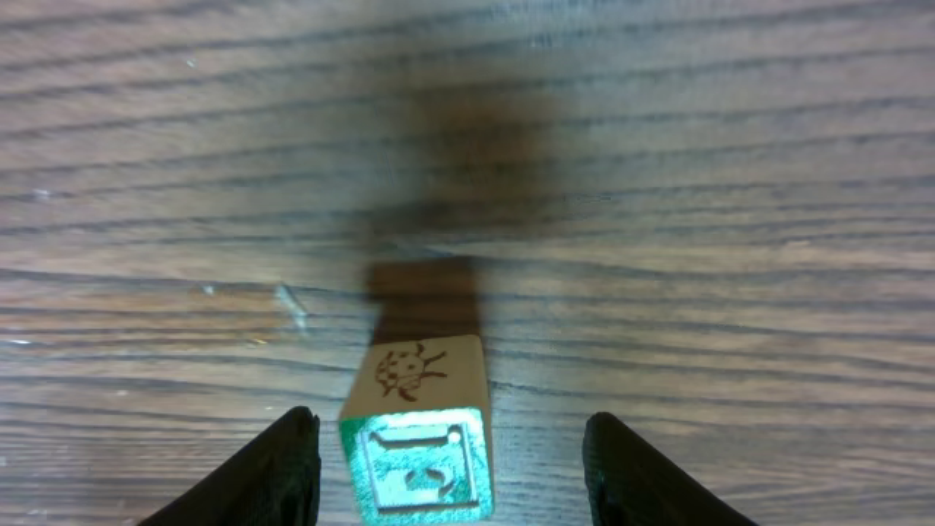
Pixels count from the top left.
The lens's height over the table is 11 cm.
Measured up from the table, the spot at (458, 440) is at 3 cm.
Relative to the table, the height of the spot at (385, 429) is 3 cm.
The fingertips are 3 cm off the table.
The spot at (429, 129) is 0 cm above the table.
